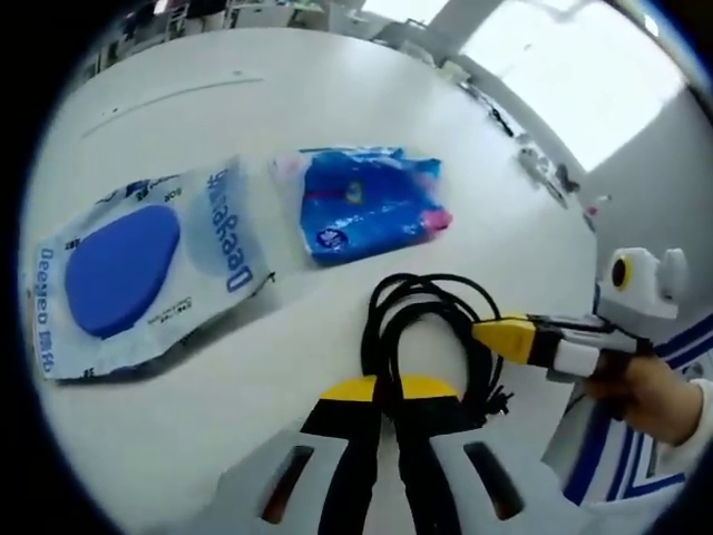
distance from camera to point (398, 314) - 15 cm
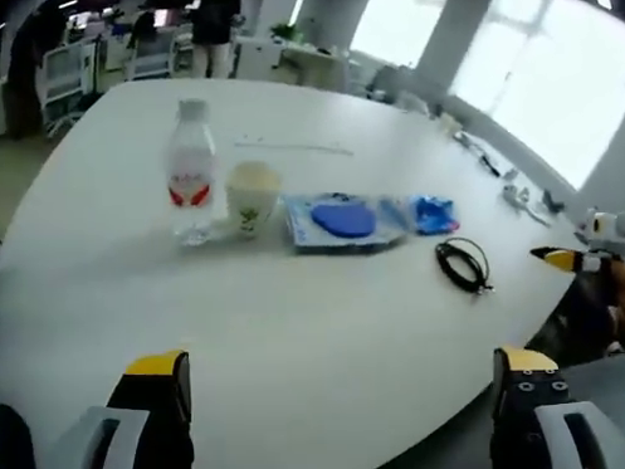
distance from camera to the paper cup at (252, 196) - 29 cm
